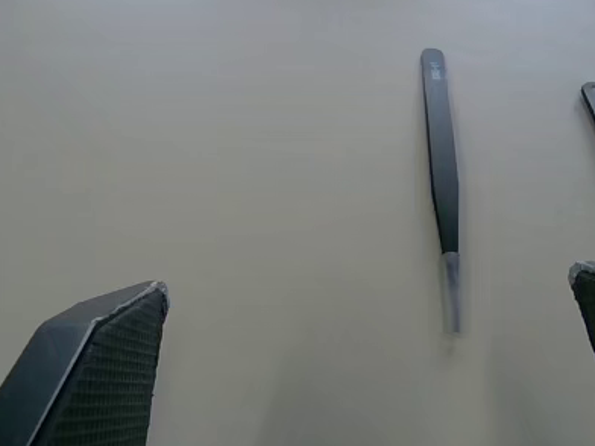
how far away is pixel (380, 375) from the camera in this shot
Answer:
12.7 centimeters
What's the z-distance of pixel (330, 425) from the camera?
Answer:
11.9 centimeters
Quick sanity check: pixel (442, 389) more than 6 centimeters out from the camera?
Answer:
Yes
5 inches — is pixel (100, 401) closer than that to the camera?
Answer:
Yes
